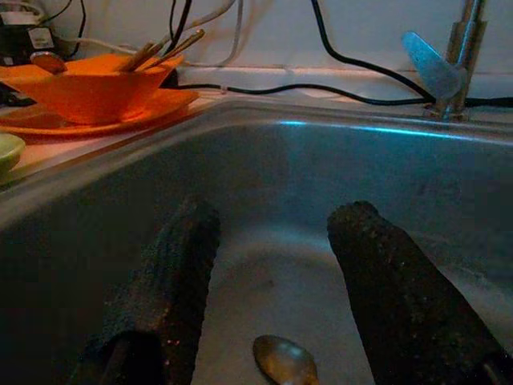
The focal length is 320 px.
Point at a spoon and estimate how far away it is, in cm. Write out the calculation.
Position in the image: (284, 361)
Opposite edges: (254, 359), (313, 359)
Size in pixels = 313 - 254 = 59 px
Physical size ≈ 5.3 cm
Distance = focal length · physical size / size in pixels = 320 · 5.3 / 59 = 28.7 cm
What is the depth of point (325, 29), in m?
0.39
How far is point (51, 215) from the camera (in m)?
0.22
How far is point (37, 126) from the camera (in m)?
0.35
